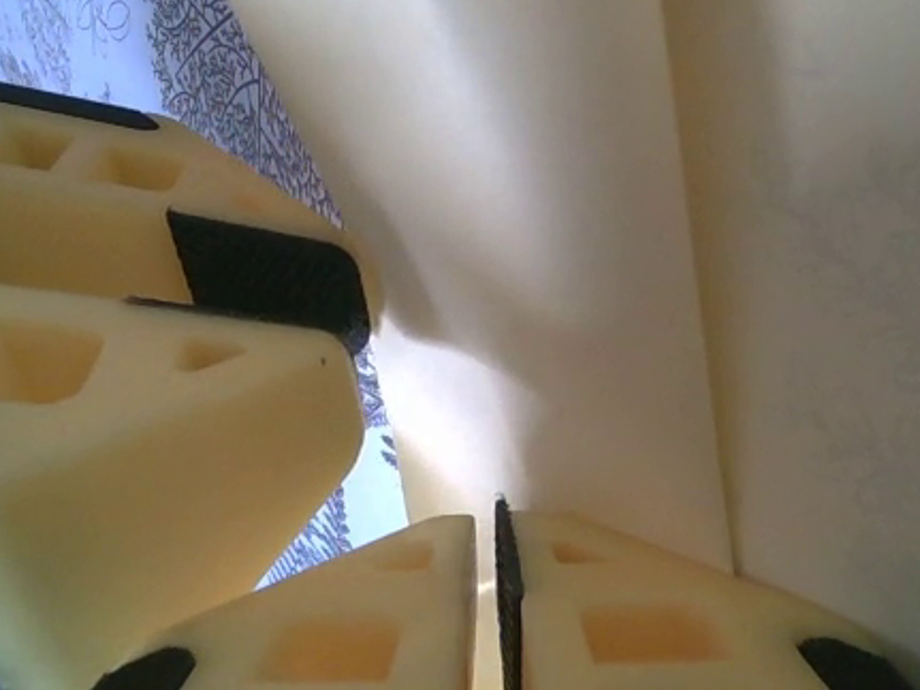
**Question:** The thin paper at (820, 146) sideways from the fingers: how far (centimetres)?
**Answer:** 2.2 centimetres to the right to line up with the thin paper at (820, 146).

